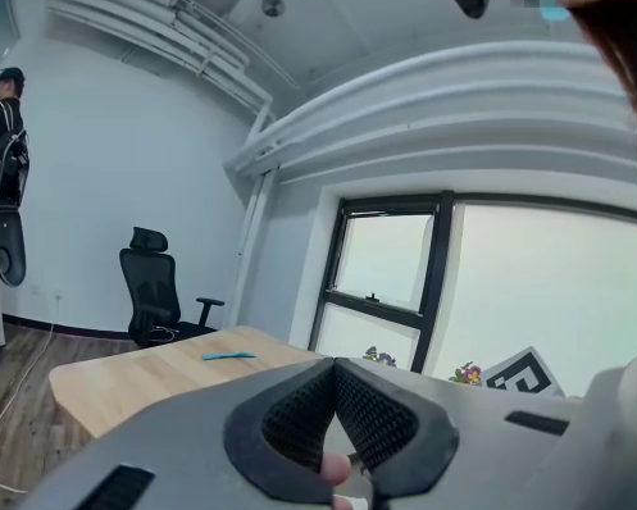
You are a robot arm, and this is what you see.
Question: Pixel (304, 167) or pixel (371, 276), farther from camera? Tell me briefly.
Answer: Of the pair pixel (304, 167) and pixel (371, 276), the one farther out is pixel (304, 167).

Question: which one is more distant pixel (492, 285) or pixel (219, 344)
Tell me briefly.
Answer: Between pixel (492, 285) and pixel (219, 344), the object deeper in the scene is pixel (492, 285).

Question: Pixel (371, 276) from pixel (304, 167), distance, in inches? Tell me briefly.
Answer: Between pixel (371, 276) and pixel (304, 167), the distance is 46 in.

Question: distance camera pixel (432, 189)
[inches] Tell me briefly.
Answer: The camera is separated from pixel (432, 189) by 46 in.

